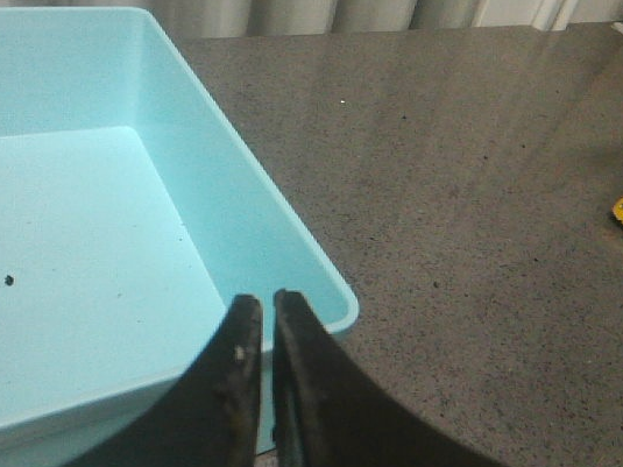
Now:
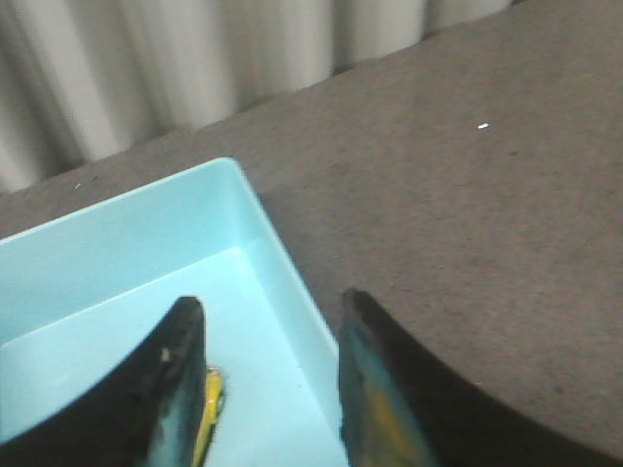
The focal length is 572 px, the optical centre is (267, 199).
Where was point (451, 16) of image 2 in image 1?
[357, 22]
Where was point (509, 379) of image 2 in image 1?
[390, 268]
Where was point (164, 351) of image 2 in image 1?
on the gripper
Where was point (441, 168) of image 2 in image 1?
[340, 115]
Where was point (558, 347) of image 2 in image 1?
[435, 252]
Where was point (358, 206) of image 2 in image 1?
[258, 125]
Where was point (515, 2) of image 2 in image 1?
[410, 28]
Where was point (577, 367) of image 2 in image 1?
[451, 268]
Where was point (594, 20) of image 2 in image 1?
[474, 52]
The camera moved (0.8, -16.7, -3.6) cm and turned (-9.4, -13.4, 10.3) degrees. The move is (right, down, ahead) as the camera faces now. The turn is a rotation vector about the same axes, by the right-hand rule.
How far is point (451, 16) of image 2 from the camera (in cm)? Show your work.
Same point in image 1: (357, 22)
Lens distortion: small
Without the rotation = (357, 22) rotated by (9.4, 13.4, -10.3) degrees = (466, -131)
Parallax in y = -131 - 16 = -147 px
Pixels from centre = -131 - 199 = -330 px
Depth = (focal length * move down - pixels from centre * move ahead) / parallax = (572 * (-16.7) - (-330) * (-3.6)) / (-147) = (-9552.4 - 1188) / (-147) = -10740.4 / (-147) = 73.1 cm
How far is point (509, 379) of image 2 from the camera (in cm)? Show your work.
Same point in image 1: (390, 268)
Lens distortion: small
Without the rotation = (390, 268) rotated by (9.4, 13.4, -10.3) degrees = (542, 138)
Parallax in y = 138 - 379 = -241 px
Pixels from centre = 138 - 199 = -61 px
Depth = (focal length * move down - pixels from centre * move ahead) / parallax = (572 * (-16.7) - (-61) * (-3.6)) / (-241) = (-9552.4 - 219.6) / (-241) = -9772 / (-241) = 40.5 cm
